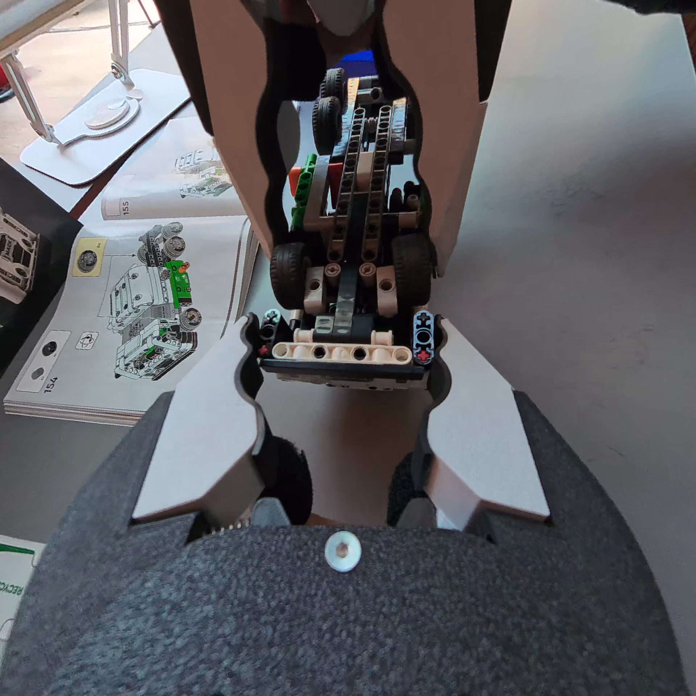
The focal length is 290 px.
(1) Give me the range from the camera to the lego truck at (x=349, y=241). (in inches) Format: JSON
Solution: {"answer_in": 5.4}
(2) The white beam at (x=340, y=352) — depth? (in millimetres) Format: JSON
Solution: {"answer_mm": 114}
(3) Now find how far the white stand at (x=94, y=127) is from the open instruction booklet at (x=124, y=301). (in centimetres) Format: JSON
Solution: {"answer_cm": 30.8}
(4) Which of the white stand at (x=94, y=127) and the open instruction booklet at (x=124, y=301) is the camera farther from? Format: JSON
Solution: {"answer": "white stand"}
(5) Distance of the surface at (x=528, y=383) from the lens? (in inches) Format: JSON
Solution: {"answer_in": 7.2}
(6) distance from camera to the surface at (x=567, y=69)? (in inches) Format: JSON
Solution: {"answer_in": 12.0}
